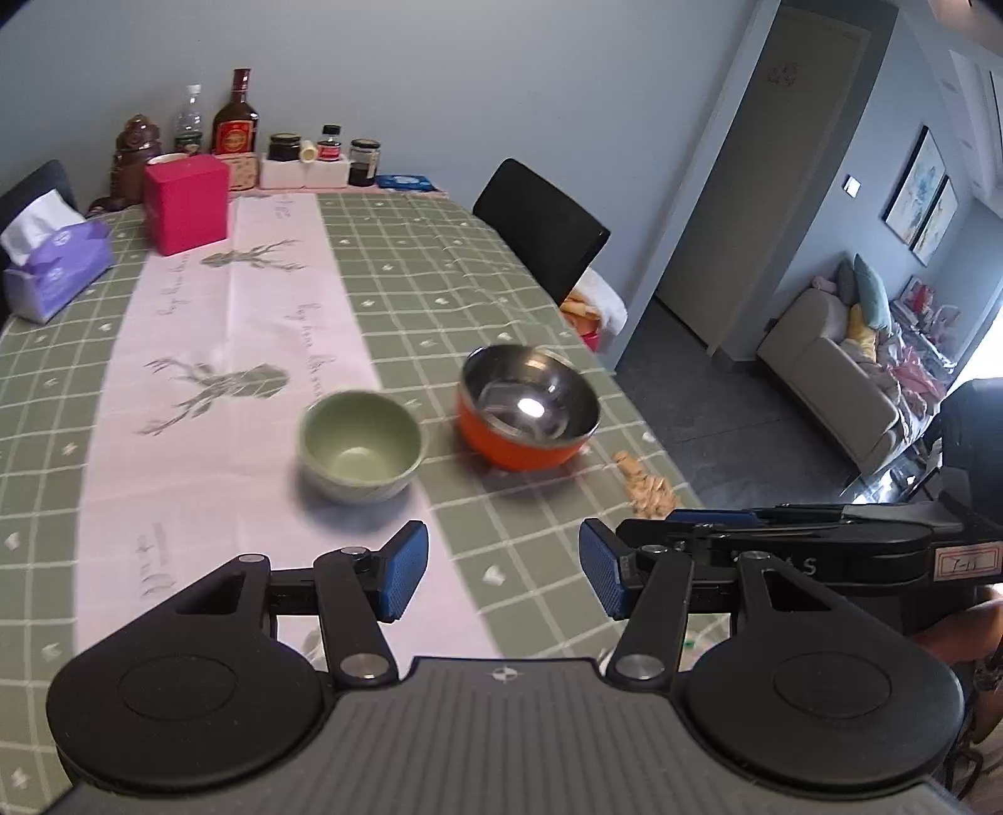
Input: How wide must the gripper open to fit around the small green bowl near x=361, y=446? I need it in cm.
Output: 9.4cm
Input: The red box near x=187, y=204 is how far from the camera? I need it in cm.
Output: 49.6cm
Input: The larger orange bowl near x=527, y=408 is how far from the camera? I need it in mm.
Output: 431mm
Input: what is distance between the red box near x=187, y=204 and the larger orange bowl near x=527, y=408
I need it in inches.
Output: 21.8in
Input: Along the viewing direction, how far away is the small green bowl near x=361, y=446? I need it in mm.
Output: 374mm
